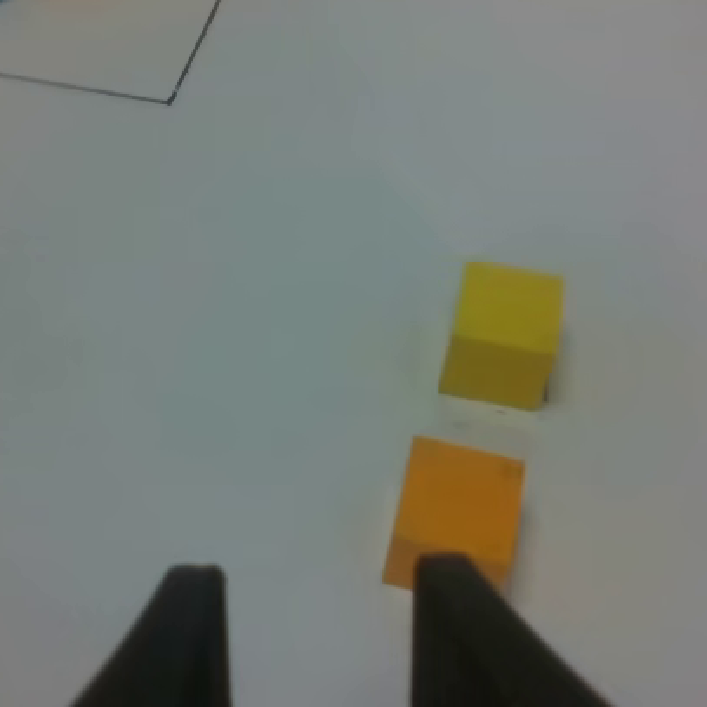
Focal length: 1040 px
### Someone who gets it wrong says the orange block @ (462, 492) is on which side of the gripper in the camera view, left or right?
left

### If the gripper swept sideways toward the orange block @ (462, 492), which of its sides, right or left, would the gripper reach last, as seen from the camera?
right

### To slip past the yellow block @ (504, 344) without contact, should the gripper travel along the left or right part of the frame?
left

